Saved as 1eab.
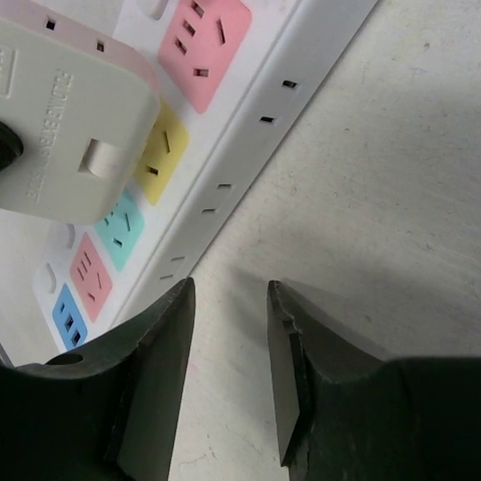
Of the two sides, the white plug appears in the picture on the left.
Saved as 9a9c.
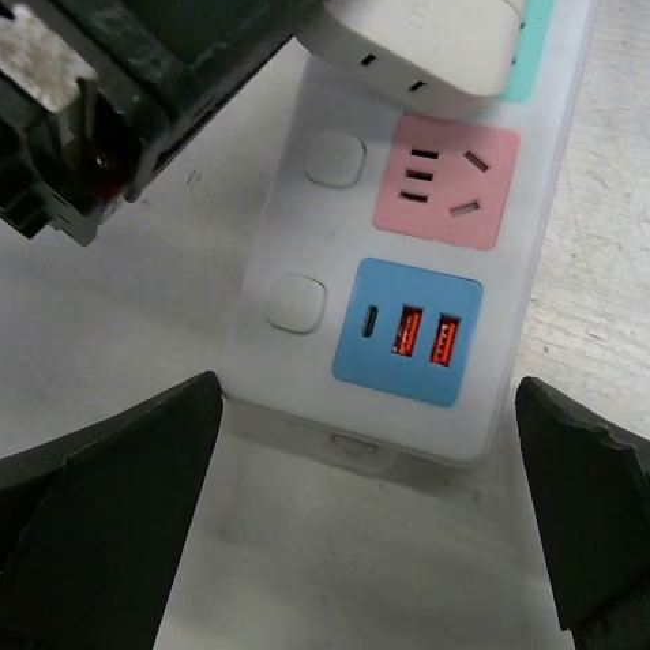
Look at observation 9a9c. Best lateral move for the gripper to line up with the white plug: right.
